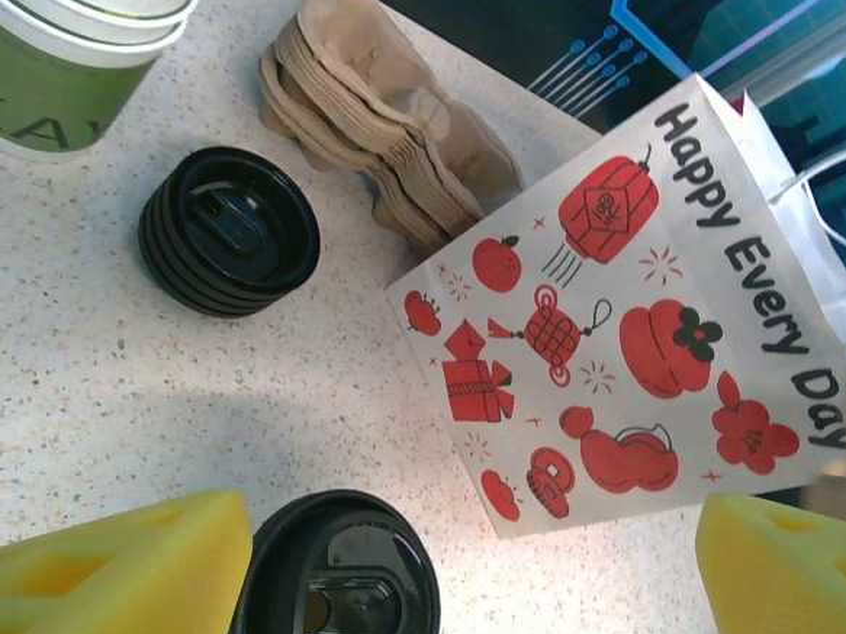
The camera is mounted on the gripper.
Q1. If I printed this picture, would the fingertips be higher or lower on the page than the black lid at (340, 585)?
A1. Higher

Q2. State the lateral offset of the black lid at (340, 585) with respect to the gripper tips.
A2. Left: 4.7 cm

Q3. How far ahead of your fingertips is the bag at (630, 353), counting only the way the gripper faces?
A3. 21.3 cm

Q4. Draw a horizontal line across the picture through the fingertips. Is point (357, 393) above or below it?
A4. Above

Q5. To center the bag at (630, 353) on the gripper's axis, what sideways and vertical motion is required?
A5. Right: 9.0 cm, down: 9.6 cm

